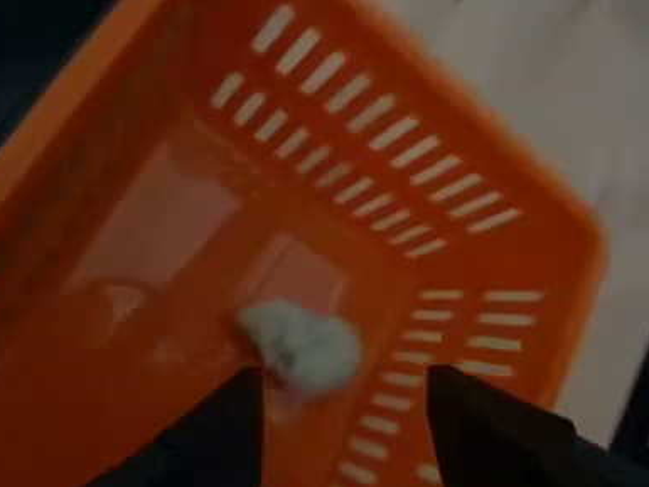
In the photo, the orange basket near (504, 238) is found to the right of the gripper.
The remaining forward travel before the fingers are even with the orange basket is 0.043 metres.
